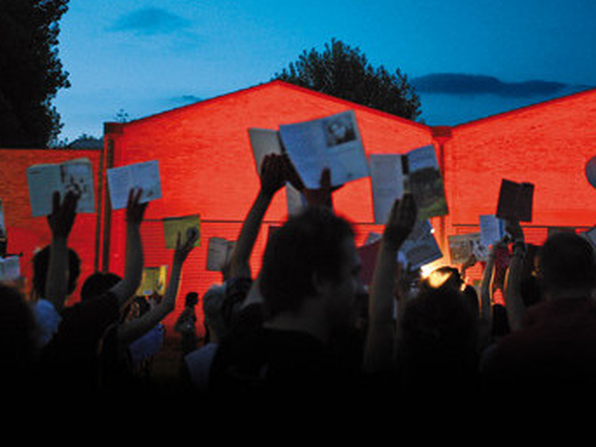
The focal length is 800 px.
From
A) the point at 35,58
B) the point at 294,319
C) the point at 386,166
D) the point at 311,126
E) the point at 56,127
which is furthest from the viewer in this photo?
the point at 56,127

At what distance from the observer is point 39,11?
132 feet

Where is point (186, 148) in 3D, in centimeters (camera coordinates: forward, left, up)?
(2692, 376, 253)

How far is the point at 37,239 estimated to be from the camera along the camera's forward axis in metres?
26.1

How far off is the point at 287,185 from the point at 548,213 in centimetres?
2353

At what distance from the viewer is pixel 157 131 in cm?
2700

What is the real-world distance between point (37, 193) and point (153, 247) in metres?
20.0

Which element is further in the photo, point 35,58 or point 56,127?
point 56,127

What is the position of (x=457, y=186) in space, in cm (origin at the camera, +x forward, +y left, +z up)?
(2689, -539, 123)

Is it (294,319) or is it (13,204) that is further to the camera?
(13,204)

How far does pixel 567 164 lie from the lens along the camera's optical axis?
1061 inches

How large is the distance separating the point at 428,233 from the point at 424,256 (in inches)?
10.6

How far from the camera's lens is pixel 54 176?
5660 millimetres

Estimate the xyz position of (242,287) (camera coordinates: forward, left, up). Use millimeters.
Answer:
(3760, 261, -300)

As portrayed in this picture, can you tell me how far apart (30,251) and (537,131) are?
1738 centimetres

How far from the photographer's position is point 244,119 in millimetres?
27208

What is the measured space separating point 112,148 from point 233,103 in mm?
4388

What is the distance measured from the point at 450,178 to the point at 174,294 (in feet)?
76.1

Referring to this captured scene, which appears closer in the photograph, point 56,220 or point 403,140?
point 56,220

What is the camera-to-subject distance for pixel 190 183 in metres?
26.8

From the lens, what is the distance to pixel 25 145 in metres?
37.3

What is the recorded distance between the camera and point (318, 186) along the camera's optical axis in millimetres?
3787

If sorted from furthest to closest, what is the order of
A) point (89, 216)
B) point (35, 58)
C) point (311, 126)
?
1. point (35, 58)
2. point (89, 216)
3. point (311, 126)
